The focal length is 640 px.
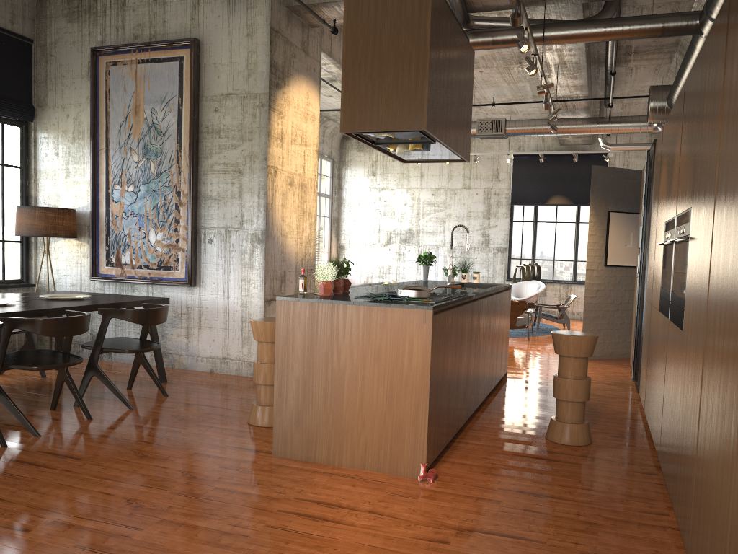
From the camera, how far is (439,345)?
4786mm

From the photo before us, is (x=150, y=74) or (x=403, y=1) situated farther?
(x=150, y=74)

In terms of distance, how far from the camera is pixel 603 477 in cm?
482

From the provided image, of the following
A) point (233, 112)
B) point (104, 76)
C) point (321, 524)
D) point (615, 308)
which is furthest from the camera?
point (615, 308)

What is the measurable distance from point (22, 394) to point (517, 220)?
13945 mm

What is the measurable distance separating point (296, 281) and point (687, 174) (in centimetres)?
547

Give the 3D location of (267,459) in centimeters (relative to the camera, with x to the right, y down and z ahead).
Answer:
(-79, 125, 494)

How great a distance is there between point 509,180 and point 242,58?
445 inches

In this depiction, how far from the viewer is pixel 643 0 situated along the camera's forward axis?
29.3ft

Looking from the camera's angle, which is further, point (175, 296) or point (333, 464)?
point (175, 296)

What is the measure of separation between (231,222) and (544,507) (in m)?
5.35

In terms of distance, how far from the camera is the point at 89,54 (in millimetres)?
8652

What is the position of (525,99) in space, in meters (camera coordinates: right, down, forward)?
(3.62, -4.58, 14.76)

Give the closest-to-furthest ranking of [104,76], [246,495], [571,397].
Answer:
[246,495]
[571,397]
[104,76]

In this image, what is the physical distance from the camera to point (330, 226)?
19158mm

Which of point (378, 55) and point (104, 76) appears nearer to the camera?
point (378, 55)

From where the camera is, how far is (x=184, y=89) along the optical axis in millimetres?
8104

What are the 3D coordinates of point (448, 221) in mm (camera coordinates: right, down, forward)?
(2296, -2204, 18415)

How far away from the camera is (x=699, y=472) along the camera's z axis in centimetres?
320

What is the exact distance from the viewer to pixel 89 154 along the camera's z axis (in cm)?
874

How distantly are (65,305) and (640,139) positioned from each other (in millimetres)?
14984

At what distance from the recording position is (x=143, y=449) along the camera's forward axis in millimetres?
5078

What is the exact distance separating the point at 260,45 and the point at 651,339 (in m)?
5.58
